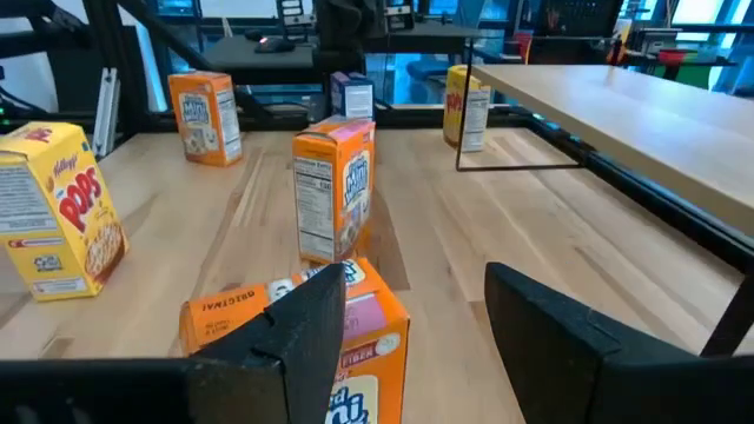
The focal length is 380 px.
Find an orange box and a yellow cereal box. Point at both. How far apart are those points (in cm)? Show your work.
Orange box: pixel (368, 388), depth: about 14.2 cm
Yellow cereal box: pixel (61, 230), depth: about 27.6 cm
Offset in the image plane: about 23.6 cm
Depth offset = 27.6 - 14.2 = 13.4 cm
Distance = sqrt(offset in the image plane^2 + depth offset^2) = sqrt(23.6^2 + 13.4^2) = 27.1 cm
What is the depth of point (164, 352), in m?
0.264
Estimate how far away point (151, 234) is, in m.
0.391
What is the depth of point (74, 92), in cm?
307.8
